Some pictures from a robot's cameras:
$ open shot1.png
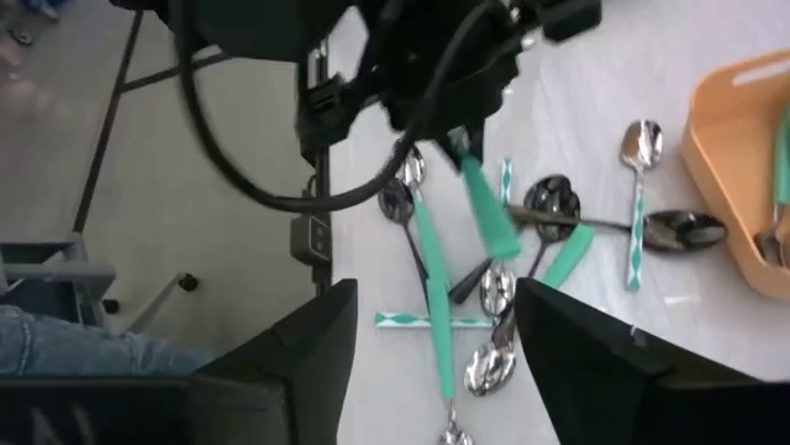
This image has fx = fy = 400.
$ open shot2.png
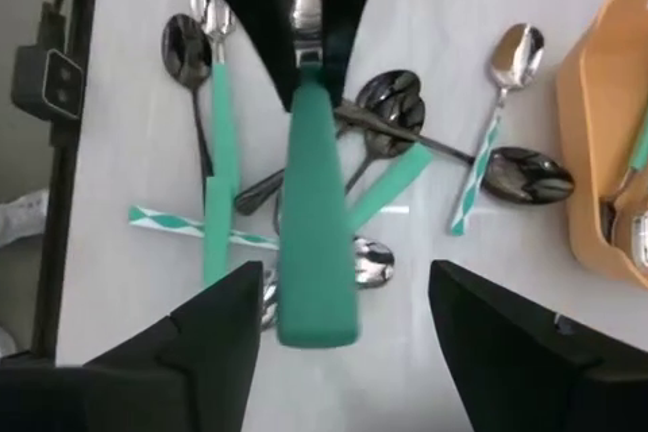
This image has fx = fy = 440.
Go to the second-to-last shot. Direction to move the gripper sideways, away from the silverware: left.
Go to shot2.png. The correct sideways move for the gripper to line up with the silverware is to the left.
